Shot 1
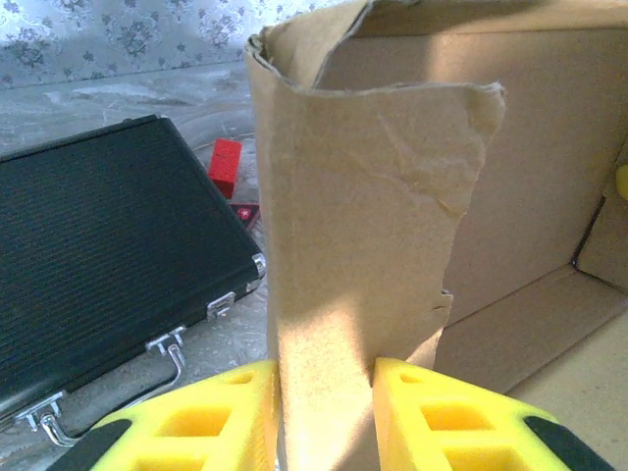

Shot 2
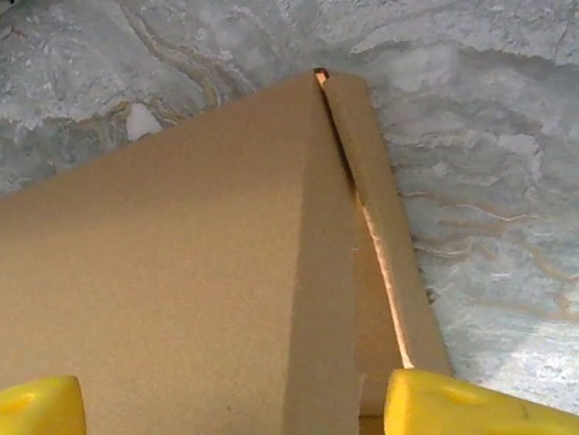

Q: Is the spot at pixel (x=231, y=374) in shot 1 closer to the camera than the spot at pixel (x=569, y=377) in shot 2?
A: yep
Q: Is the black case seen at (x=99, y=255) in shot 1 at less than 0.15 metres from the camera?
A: nope
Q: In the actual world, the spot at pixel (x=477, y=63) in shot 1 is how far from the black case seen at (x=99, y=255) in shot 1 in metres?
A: 0.298 metres
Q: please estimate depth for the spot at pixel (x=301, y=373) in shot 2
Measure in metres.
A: 0.131 metres
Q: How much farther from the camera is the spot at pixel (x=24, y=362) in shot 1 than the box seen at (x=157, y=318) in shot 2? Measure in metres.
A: 0.100 metres
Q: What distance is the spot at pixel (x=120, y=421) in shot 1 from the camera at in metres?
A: 0.063 metres
